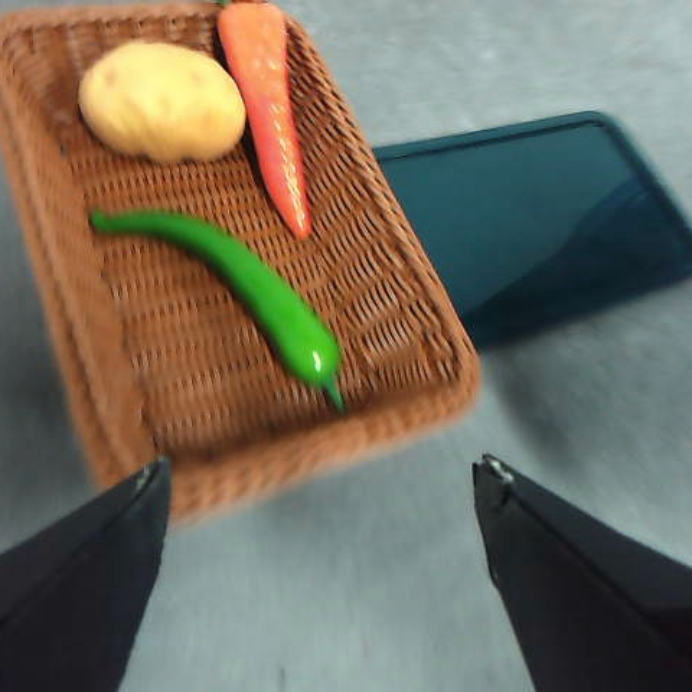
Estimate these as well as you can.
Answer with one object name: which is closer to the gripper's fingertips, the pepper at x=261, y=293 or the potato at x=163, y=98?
the pepper
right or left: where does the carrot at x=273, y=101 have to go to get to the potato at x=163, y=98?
left
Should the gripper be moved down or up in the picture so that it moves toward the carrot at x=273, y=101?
up
